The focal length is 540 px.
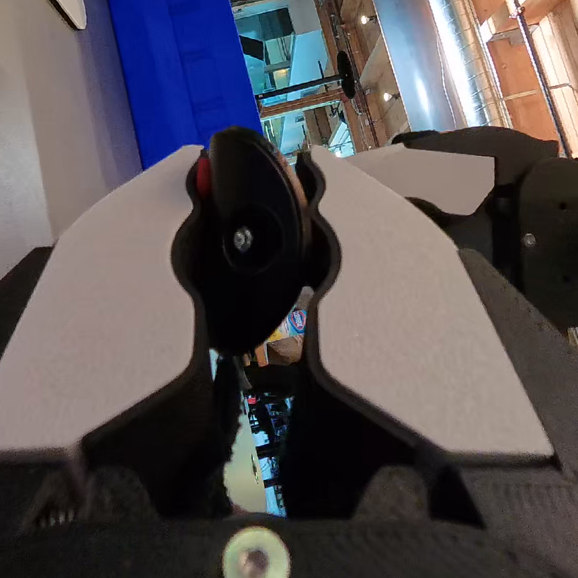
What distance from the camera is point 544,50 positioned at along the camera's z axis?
13.836 feet

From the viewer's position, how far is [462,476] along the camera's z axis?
0.218 feet

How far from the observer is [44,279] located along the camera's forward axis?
0.277ft

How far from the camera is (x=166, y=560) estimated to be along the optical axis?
54 millimetres

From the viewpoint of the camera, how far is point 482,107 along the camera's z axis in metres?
3.940

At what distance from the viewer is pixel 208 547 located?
55mm

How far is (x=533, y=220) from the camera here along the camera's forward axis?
0.232m

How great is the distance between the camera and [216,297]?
0.343ft

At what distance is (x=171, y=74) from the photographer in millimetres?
420
